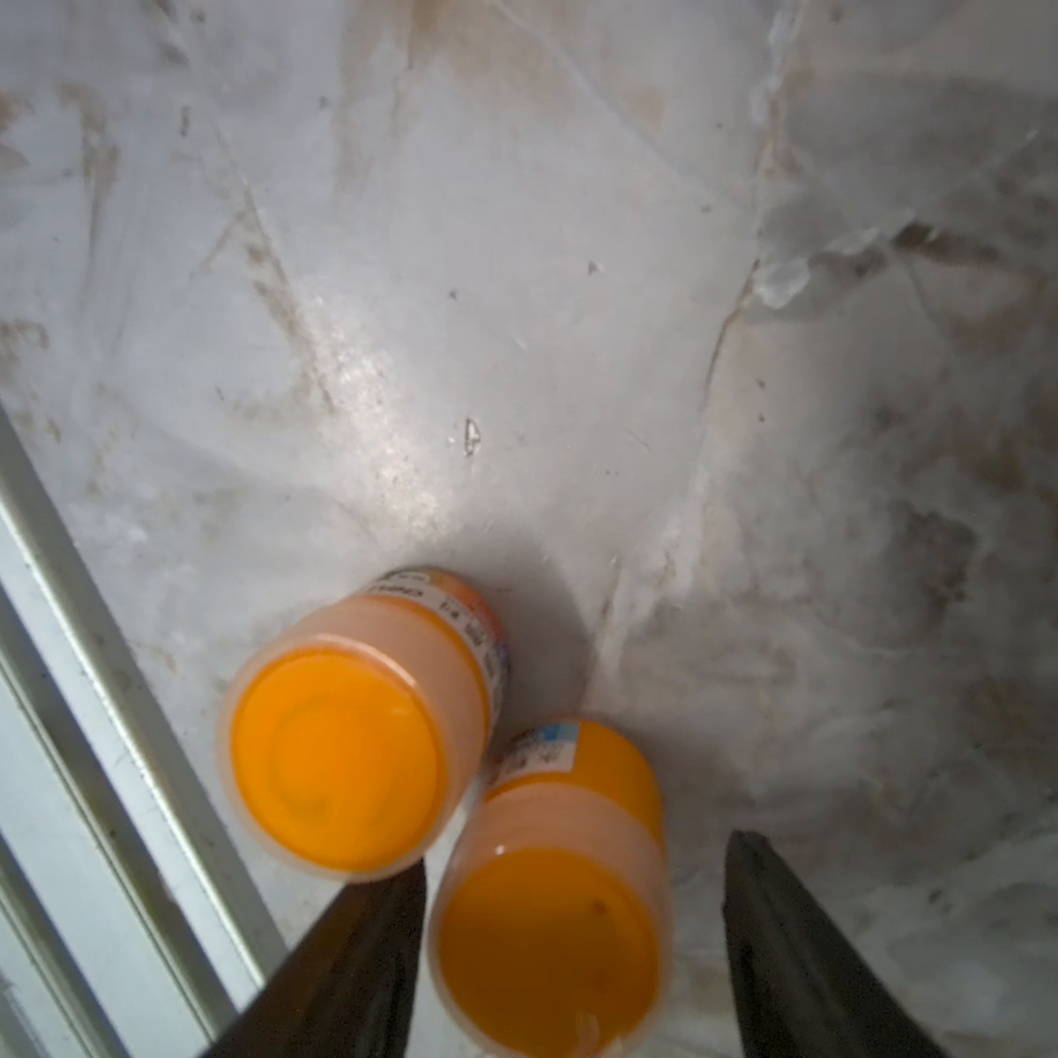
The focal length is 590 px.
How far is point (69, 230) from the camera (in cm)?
10.6
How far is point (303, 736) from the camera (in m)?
0.077
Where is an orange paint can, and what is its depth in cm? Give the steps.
Position in the image: (550, 935)
Endpoints: (439, 888), (669, 888)
Size in pixels = 669 − 439 = 230 px
Real size ≈ 3.1 cm
Depth = focal length × real size / size in pixels = 590 × 3.1 / 230 = 8.0 cm
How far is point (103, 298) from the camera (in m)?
0.107
